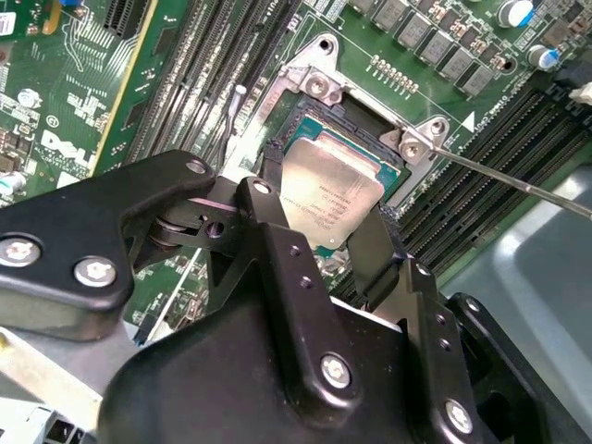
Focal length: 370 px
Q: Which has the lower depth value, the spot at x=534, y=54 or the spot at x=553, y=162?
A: the spot at x=534, y=54
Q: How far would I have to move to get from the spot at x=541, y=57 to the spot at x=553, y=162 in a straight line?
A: 4.6 centimeters
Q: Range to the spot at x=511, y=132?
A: 14.9 centimeters
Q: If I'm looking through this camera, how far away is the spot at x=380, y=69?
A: 13.9 centimeters
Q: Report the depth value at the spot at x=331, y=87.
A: 14.0 centimeters
